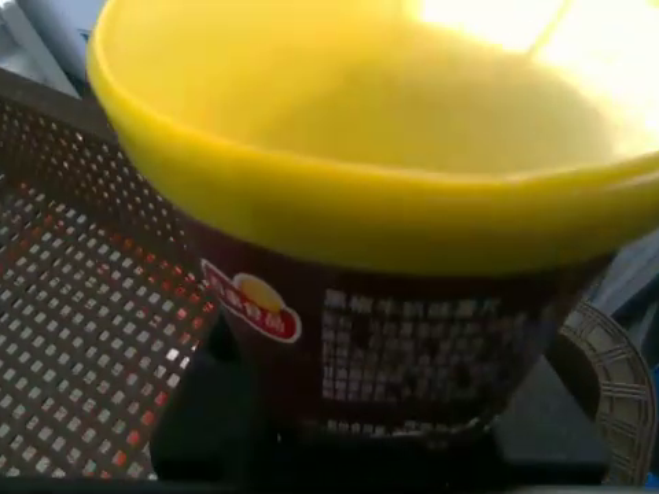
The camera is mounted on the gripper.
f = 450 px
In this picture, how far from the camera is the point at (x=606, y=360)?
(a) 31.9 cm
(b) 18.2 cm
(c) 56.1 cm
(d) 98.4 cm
b
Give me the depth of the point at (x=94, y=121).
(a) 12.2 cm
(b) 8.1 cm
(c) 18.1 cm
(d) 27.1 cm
d
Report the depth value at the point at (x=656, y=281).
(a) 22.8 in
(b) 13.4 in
a
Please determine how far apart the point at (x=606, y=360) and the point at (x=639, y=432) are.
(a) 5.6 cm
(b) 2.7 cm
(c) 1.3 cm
b
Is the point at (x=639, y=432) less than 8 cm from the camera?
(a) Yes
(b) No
b
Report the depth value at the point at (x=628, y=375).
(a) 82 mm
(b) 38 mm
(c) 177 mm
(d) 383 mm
c
